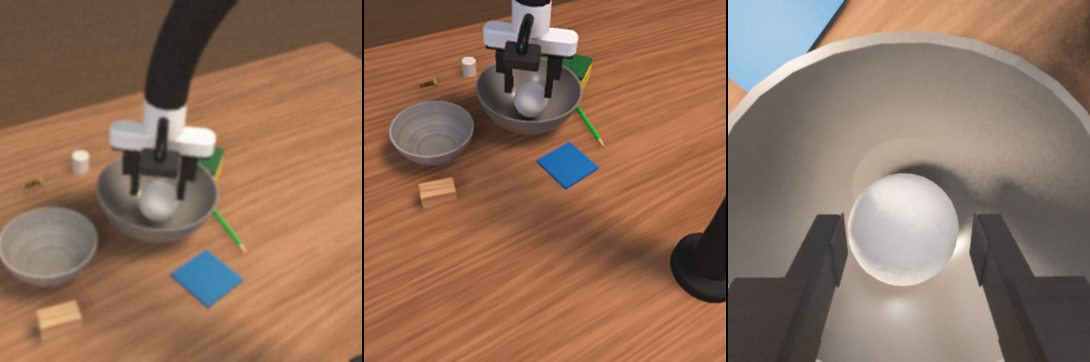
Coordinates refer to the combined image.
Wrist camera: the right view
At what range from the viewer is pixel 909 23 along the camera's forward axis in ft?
0.459

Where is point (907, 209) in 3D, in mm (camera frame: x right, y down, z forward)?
(-1, 12, 125)

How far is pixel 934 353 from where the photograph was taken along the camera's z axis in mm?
163

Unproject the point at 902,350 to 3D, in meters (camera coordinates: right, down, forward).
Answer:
(-0.004, 0.097, 0.165)

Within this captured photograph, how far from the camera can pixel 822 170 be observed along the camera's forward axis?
16.1 cm

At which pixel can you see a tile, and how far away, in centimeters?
(751, 32), 13.7 centimeters

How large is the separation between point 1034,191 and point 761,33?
155mm

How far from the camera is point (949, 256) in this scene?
0.451 feet

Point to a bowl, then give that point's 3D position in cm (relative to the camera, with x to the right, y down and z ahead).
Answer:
(930, 131), at (1.2, -2.7, 15.7)

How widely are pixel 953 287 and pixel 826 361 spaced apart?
0.268ft

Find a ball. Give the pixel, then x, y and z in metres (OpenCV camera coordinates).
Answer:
(903, 229), at (-0.002, 0.021, 0.123)

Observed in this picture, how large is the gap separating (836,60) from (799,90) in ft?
0.072

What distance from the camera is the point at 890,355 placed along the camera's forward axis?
0.163 m

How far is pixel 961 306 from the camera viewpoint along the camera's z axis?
174 mm

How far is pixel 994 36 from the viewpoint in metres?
0.142

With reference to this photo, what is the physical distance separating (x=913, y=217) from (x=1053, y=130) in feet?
0.219

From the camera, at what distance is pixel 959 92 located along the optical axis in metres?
0.129

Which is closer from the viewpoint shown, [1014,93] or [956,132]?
[1014,93]
